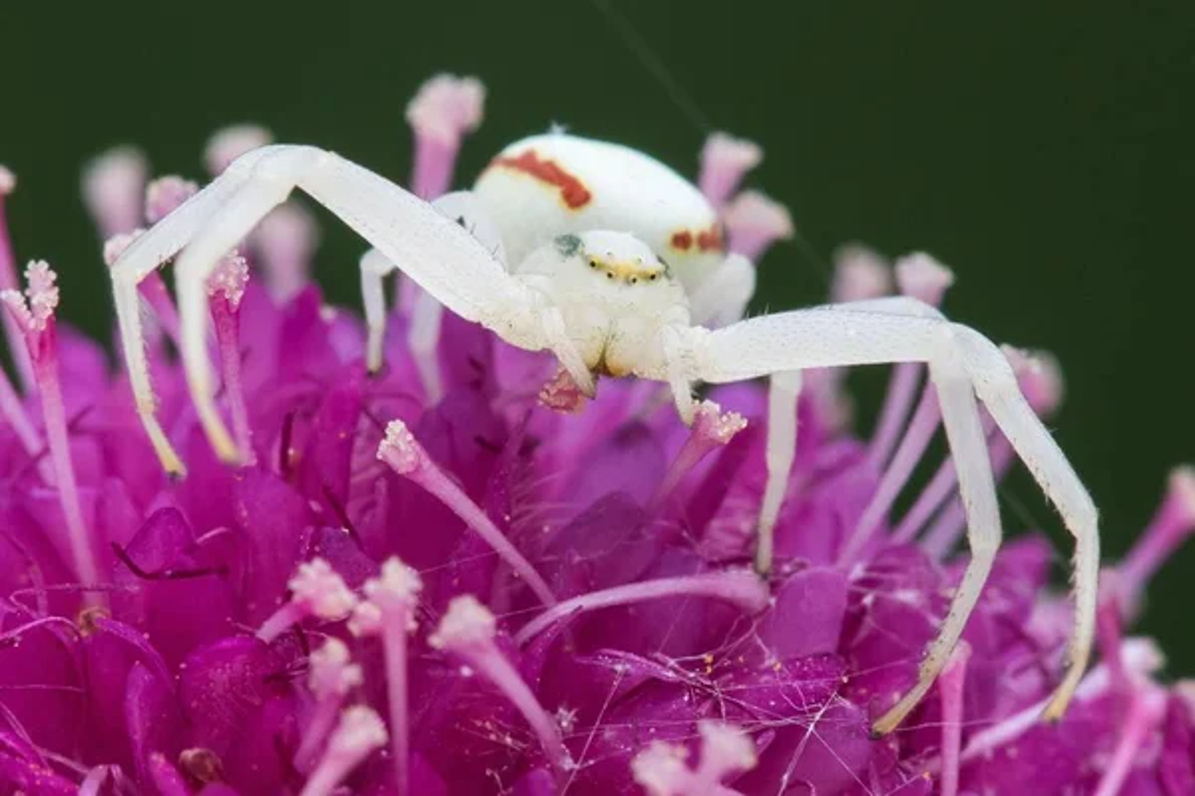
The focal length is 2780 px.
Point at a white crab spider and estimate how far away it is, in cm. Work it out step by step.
Position in the image: (622, 317)
Endpoints: (192, 198), (1076, 476)
Span in pixels = √((1076 - 192)² + (476 - 198)²) = 927 px
Physical span ≈ 1.6 cm
Depth = focal length · physical span / span in pixels = 2780 · 1.6 / 927 = 4.8 cm
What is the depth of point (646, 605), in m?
0.047
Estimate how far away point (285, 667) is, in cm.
4.5
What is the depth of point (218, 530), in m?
0.047
